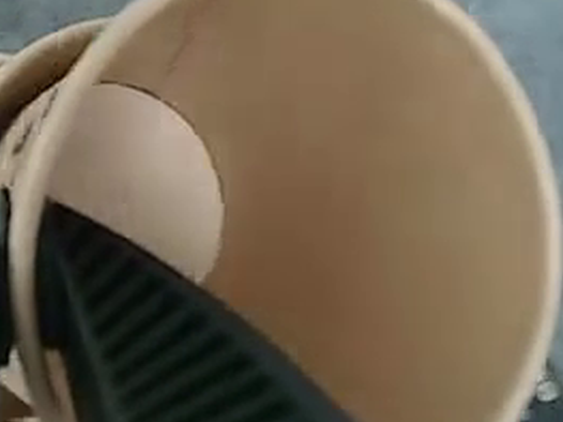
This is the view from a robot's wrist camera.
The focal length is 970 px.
What depth would a depth sensor at the camera report for the spot at pixel column 18, row 315? Use centimeters.

12.1 cm

I want to know how far the spot at pixel column 140, row 341 is from the camera. Use centimeters.

10.6 cm

How far from the camera would you say the spot at pixel column 52, row 266 is? Use centimeters.

12.2 cm

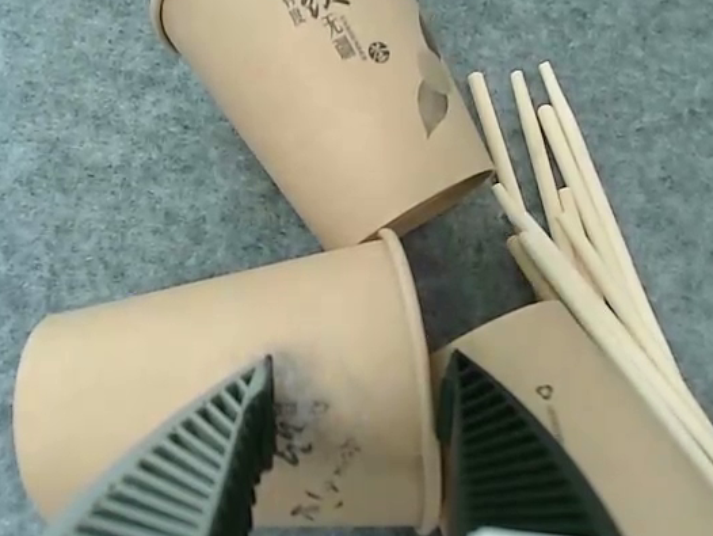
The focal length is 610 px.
What depth would a depth sensor at the camera report for the spot at pixel column 693, row 232? Use centimeters.

21.9 cm

I want to know how far the spot at pixel column 10, row 535 is from the camera. Use centimeters.

16.7 cm

How far from the camera would you say the spot at pixel column 65, row 107 is? Use centimeters.

19.6 cm

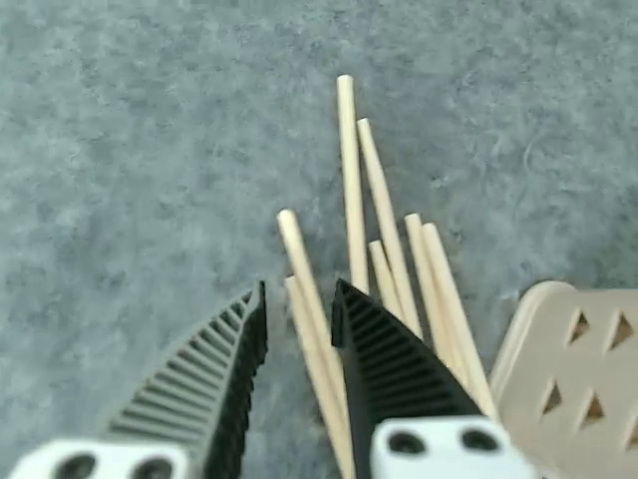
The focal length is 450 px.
What depth would a depth sensor at the camera report for the loose chopsticks at column 350, row 180? Use centimeters.

17.1 cm

I want to know how far the basket at column 603, row 365 is from the camera. Use centimeters.

14.1 cm

How far from the camera would you say the spot at pixel column 577, row 292 is? Use centimeters.

16.9 cm

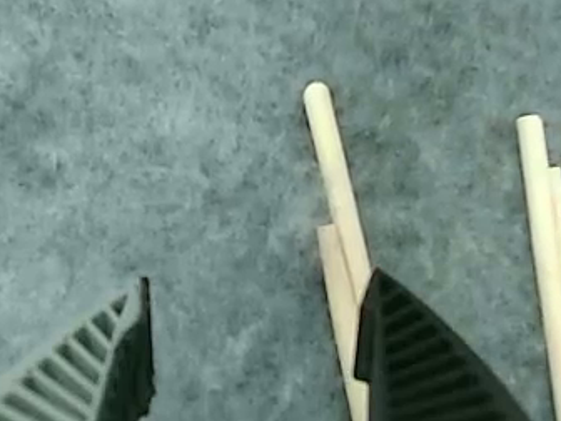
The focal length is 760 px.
What depth would a depth sensor at the camera report for the spot at pixel column 37, row 279? Use centimeters.

16.2 cm

I want to know how far the spot at pixel column 37, row 289 is from the camera. Use centimeters.

16.2 cm

How far from the camera would you say the spot at pixel column 134, row 351 is? Use centimeters.

11.9 cm

